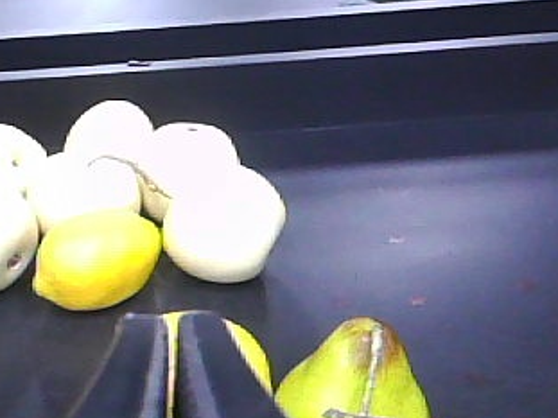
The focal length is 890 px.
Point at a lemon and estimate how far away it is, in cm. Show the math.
Position in the image: (99, 257)
Edges: (36, 259), (156, 259)
Apparent size = 156 - 36 = 120 px
True size: about 8.1 cm
Depth = focal length * true size / apparent size = 890 * 8.1 / 120 = 60.1 cm
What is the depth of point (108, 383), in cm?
9.6
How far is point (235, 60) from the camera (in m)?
0.824
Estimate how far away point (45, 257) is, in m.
0.584
